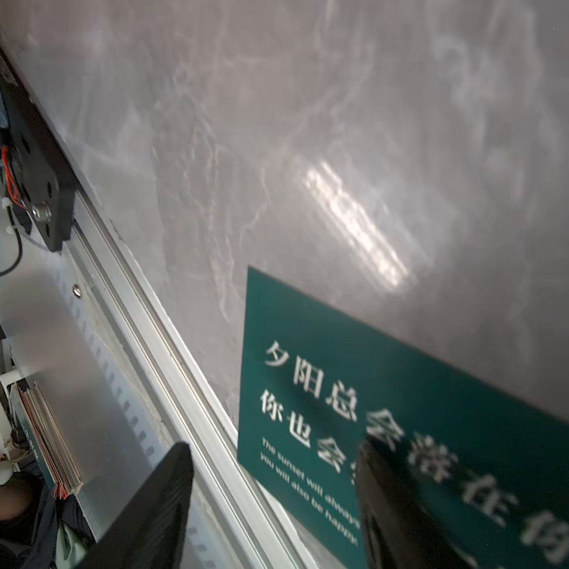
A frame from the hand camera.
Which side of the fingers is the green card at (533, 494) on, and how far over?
5.6 centimeters right.

